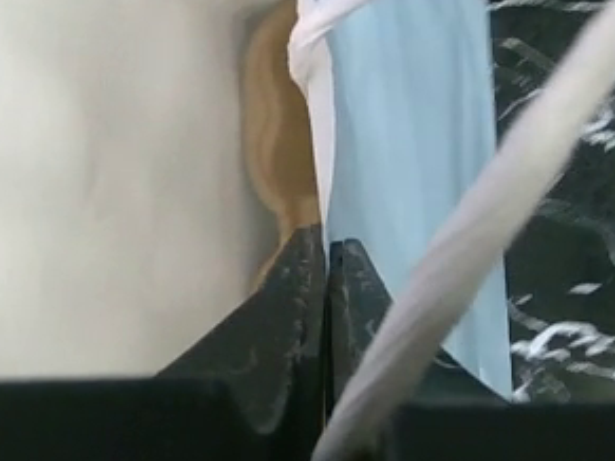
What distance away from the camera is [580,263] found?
366 mm

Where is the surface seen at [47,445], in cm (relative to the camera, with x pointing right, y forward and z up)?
(-1.1, 3.6, -0.9)

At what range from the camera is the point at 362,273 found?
0.124m

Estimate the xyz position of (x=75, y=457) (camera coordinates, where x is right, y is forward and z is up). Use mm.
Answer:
(-10, 38, -10)

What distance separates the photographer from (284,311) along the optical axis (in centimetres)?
10.4

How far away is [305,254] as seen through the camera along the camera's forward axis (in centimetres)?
12.9

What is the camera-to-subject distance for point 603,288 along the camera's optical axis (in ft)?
1.189

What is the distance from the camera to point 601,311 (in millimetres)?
363

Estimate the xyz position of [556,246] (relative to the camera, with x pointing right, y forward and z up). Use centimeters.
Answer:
(11.2, 36.9, -0.7)

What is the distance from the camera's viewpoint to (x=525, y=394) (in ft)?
0.259

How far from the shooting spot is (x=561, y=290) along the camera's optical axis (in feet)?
1.212

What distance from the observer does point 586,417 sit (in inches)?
1.54
